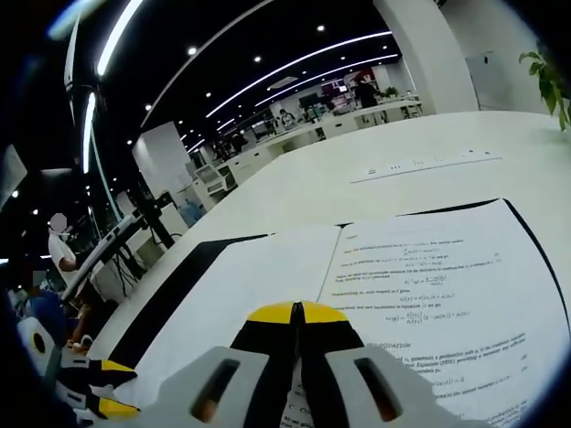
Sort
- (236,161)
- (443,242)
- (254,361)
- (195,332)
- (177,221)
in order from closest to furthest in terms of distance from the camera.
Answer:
(254,361)
(443,242)
(195,332)
(177,221)
(236,161)

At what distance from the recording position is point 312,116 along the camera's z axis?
499.5 centimetres

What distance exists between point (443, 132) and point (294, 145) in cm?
295.9

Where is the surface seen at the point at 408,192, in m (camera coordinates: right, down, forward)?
(0.152, -0.028, 0.204)

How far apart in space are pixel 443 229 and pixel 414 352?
104 mm

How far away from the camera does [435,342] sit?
59 mm

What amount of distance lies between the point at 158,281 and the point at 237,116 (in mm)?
6100

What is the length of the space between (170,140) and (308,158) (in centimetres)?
480.8

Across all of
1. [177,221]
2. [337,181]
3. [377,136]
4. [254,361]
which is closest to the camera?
[254,361]

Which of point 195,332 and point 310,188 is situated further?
point 310,188

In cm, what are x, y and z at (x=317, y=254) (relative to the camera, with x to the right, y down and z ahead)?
(3.0, 3.7, 17.3)

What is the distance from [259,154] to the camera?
8.120ft

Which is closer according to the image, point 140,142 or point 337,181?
point 337,181

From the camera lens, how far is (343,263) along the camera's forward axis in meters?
0.147

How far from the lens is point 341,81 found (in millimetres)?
3864

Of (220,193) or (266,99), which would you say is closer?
(220,193)

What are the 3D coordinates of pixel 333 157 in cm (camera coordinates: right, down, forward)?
(12.8, -15.2, 49.3)

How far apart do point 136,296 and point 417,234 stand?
0.464m

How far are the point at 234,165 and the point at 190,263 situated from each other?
2.617m

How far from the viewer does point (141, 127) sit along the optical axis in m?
3.257

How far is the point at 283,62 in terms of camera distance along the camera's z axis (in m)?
3.838

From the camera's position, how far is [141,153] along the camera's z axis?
11.763ft

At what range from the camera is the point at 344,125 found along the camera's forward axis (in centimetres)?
189.1
